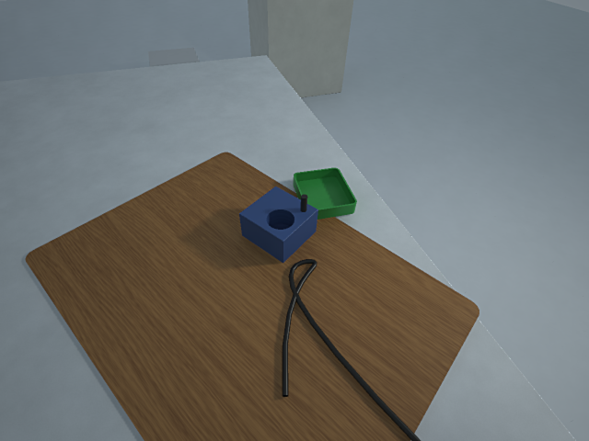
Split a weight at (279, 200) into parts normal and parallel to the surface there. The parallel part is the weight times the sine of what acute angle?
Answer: 0 deg
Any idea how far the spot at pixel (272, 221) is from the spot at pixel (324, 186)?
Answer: 110 millimetres
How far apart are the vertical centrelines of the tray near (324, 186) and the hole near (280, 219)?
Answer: 95 millimetres
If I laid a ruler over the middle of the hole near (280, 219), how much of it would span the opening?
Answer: 31 millimetres
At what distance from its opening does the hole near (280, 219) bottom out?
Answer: 23 millimetres
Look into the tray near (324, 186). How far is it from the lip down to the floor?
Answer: 14 millimetres
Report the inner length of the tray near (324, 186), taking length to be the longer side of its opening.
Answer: 73 millimetres
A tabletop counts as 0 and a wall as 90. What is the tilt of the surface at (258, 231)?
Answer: 89 deg
